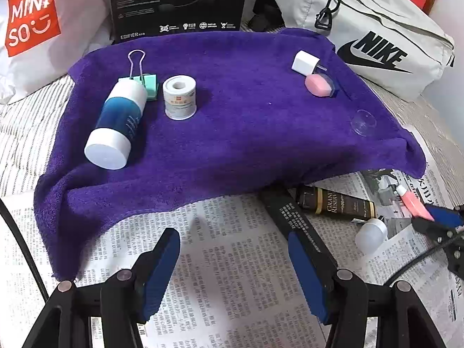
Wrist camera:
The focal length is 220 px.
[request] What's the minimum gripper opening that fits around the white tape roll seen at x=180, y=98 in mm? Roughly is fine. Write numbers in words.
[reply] Twenty-eight millimetres
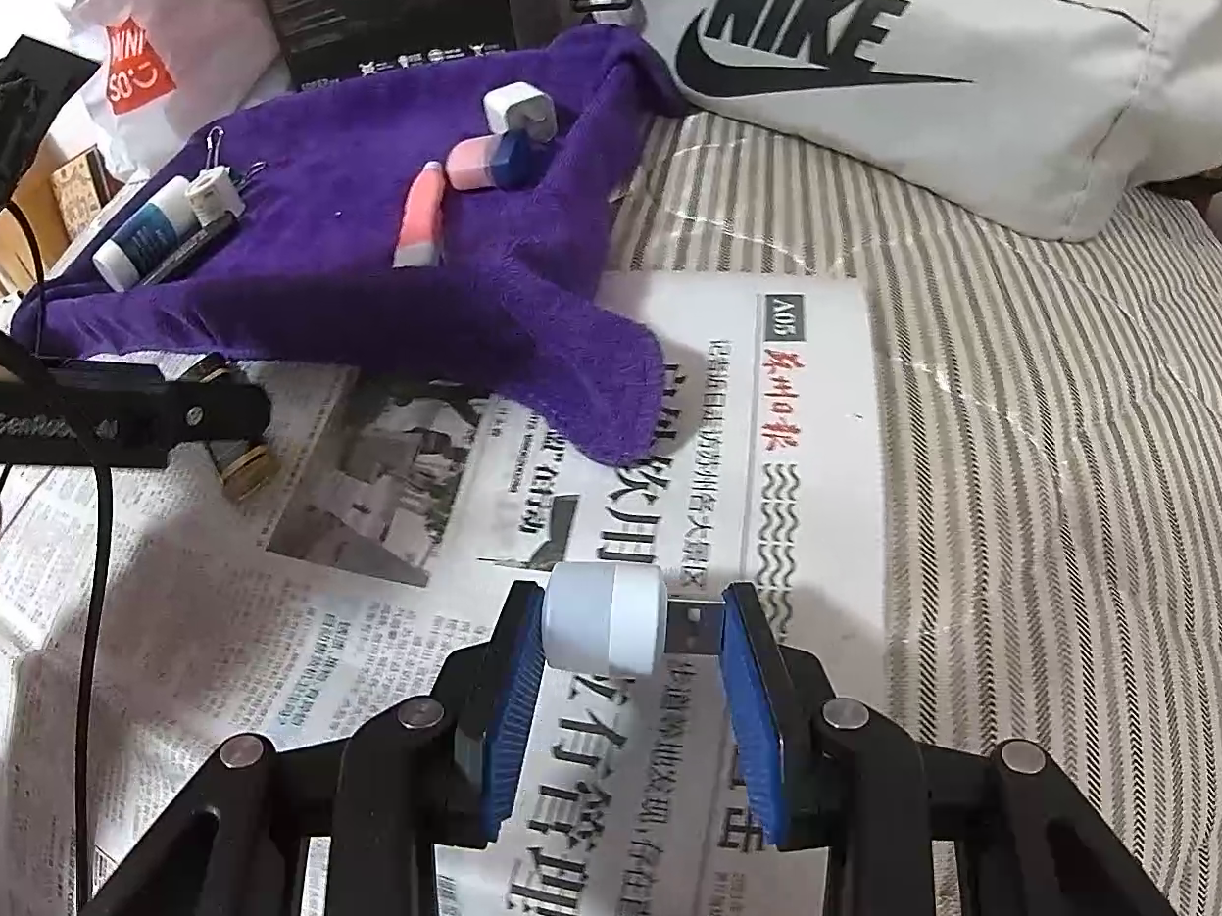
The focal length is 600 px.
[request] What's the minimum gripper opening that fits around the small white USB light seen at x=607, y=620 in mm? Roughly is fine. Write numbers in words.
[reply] Twenty-three millimetres
